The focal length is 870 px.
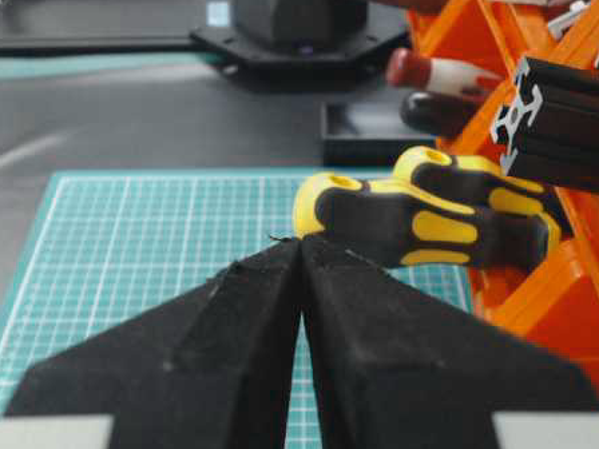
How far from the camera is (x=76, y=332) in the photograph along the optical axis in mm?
517

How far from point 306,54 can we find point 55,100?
212mm

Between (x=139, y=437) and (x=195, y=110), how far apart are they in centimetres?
64.8

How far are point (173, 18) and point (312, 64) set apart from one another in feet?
0.618

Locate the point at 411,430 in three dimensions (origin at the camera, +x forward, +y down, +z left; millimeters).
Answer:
(69, 16, -9)

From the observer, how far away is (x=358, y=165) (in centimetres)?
64.1

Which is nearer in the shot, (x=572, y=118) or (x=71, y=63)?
(x=572, y=118)

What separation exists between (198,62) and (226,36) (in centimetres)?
3.3

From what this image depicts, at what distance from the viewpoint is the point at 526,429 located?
0.226ft

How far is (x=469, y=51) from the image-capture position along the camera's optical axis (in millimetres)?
436

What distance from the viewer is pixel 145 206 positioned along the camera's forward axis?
1.993 ft

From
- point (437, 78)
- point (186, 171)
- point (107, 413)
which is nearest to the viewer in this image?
point (107, 413)

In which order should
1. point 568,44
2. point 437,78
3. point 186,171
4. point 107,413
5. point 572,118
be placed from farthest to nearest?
point 186,171 → point 437,78 → point 568,44 → point 572,118 → point 107,413

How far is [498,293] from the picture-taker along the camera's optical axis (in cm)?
31.2

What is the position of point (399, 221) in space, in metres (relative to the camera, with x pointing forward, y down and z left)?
(0.296, -0.001, -0.034)

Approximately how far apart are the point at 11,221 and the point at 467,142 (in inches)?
14.16

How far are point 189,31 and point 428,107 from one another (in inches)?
17.34

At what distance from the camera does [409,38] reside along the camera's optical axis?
77.2 centimetres

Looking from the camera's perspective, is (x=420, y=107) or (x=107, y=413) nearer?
(x=107, y=413)

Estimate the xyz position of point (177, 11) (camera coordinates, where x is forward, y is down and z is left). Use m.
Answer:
(0.850, -0.209, 0.120)

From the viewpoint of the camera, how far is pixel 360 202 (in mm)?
296

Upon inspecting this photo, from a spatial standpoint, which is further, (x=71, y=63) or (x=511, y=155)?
(x=71, y=63)

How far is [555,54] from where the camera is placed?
23.4 centimetres
